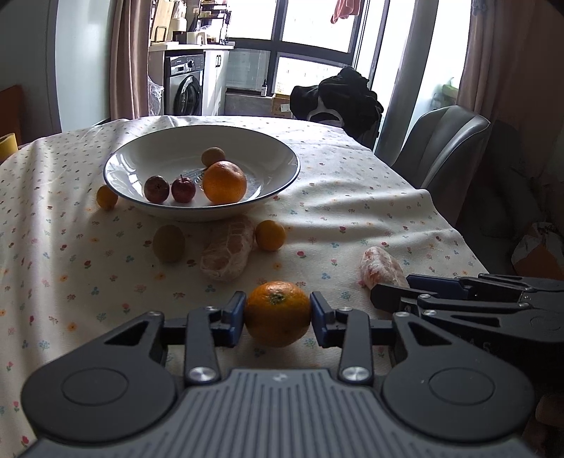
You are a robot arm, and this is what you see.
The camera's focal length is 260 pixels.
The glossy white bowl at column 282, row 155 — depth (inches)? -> Looks like 11.7 inches.
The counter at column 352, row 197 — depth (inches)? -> Looks like 11.8 inches.
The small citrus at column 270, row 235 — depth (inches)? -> Looks like 8.2 inches.
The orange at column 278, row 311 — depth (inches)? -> Looks like 4.9 inches.
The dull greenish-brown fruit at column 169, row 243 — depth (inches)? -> Looks like 7.3 inches.
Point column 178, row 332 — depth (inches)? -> Looks like 3.5 inches.
